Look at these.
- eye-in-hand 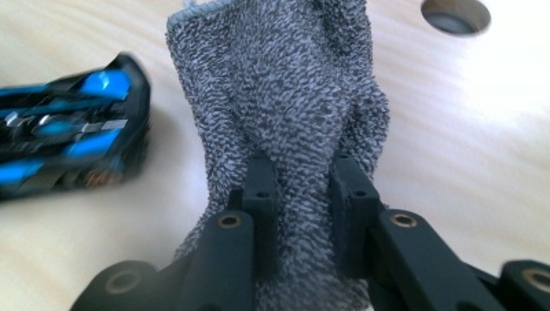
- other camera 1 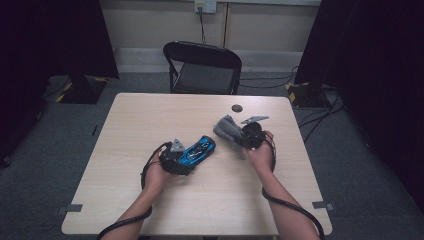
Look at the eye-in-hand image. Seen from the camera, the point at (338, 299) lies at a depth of 8 centimeters.
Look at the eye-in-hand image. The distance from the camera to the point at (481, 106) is 18 centimeters.
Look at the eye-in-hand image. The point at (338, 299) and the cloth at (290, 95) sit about 6 centimeters from each other.
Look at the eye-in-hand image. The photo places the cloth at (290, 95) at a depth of 10 centimeters.
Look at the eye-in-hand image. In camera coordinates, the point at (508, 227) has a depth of 15 centimeters.
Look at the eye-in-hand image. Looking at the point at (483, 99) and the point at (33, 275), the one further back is the point at (483, 99).
